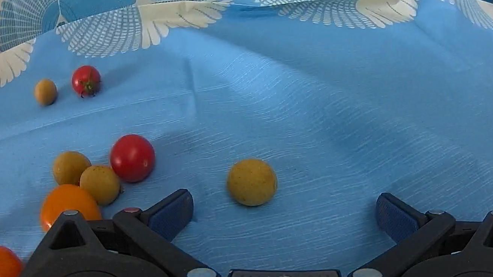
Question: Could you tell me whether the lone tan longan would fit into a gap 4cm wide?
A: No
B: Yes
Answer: B

